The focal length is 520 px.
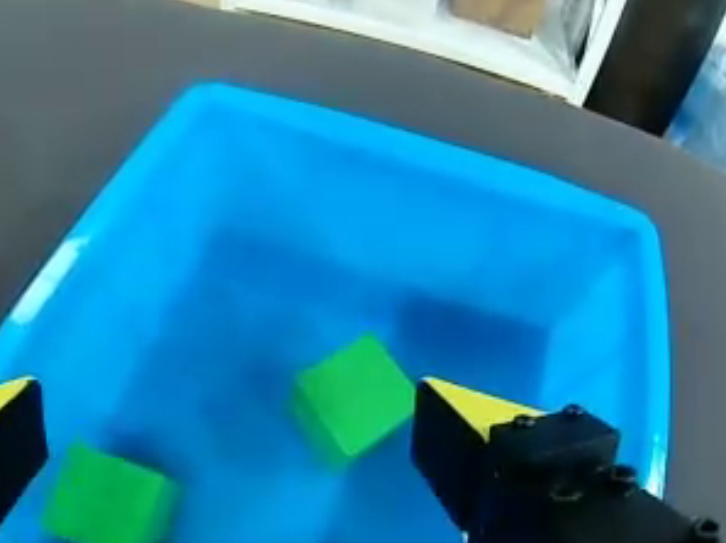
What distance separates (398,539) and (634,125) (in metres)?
1.614

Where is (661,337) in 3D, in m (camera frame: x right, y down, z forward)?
(0.085, 0.021, 0.127)

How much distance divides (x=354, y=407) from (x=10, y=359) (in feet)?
0.312

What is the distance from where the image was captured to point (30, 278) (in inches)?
7.34

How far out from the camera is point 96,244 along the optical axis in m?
0.128

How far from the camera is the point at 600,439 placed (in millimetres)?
76

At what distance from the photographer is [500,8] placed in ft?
4.402

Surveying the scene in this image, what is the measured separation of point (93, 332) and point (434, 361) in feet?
0.397

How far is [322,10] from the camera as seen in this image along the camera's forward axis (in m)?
1.350

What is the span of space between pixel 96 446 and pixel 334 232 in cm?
11.7

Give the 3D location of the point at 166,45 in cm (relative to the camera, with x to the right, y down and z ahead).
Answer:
(-11.9, -14.2, 28.3)

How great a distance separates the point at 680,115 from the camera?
4.482ft

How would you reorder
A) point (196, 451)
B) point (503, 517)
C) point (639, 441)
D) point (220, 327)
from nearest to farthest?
point (503, 517) < point (639, 441) < point (196, 451) < point (220, 327)

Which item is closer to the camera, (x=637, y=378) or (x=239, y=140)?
(x=637, y=378)

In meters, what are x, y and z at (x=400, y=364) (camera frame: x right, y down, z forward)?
(0.015, 0.034, 0.191)

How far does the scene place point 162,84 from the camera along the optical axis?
0.262m

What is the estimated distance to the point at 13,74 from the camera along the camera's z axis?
9.98 inches

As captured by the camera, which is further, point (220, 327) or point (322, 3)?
point (322, 3)

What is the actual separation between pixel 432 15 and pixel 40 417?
4.709 ft

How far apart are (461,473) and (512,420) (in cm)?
1.4

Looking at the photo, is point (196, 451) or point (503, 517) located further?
point (196, 451)

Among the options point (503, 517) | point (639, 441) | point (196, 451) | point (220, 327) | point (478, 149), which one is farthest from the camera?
point (478, 149)

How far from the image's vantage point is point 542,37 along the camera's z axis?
1419 mm
